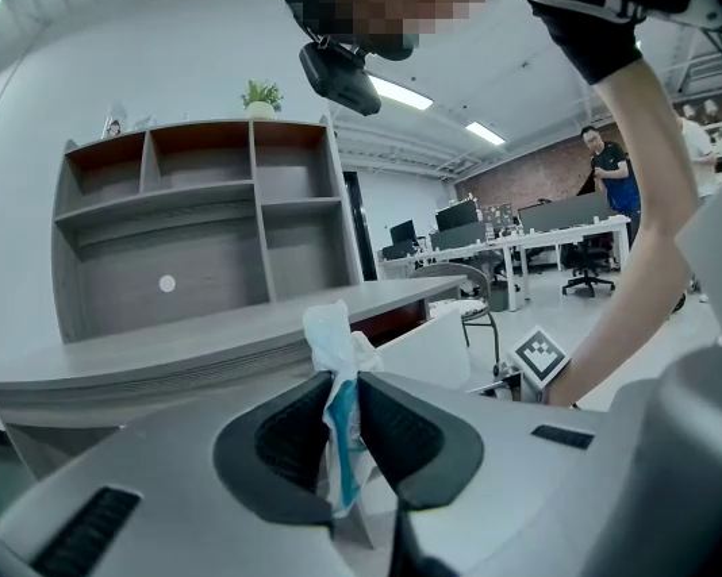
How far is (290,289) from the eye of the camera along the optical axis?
2.055ft

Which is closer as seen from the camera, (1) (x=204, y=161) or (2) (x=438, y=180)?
(1) (x=204, y=161)

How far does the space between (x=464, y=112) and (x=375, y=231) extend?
2617 millimetres

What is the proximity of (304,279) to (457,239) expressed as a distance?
232.7 centimetres

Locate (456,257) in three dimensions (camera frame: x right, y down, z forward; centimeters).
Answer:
(126.0, -39.7, 254.6)

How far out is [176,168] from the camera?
1.395ft

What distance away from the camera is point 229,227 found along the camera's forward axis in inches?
20.79

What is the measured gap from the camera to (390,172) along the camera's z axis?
12.417 ft

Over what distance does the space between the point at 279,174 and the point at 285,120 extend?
0.584 ft

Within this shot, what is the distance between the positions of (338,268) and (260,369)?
508mm

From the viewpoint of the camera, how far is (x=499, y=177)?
390.6 centimetres

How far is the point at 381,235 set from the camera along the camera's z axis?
3739 millimetres

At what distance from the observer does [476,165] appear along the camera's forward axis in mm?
4046

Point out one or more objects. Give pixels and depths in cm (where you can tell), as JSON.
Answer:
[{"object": "tissue", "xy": [329, 333], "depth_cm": 10.9}, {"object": "person", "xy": [607, 169]}]

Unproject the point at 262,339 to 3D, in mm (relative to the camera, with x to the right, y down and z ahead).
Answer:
(-100, 54, 195)

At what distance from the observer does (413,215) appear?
4033mm

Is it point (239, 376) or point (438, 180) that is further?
point (438, 180)

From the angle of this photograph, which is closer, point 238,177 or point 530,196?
point 238,177
